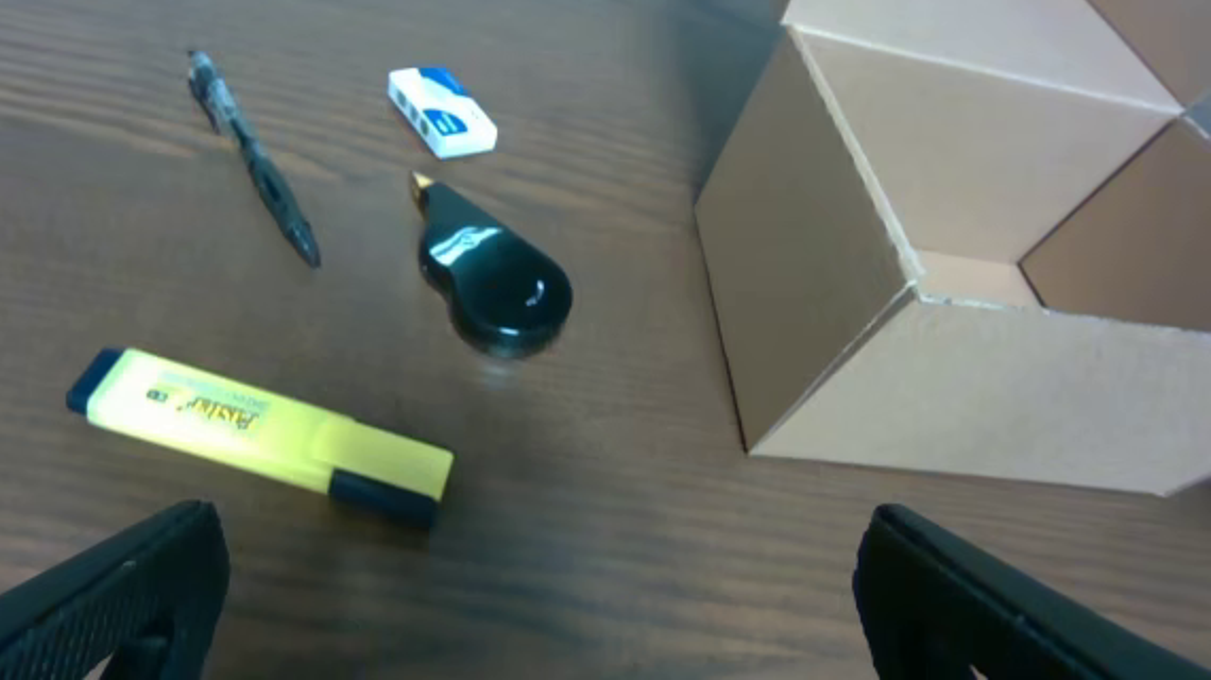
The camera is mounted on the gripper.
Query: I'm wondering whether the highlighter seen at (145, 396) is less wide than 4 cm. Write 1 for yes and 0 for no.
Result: 1
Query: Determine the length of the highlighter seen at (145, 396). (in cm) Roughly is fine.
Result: Approx. 11 cm
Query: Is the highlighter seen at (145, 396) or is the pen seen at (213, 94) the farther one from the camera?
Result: The pen
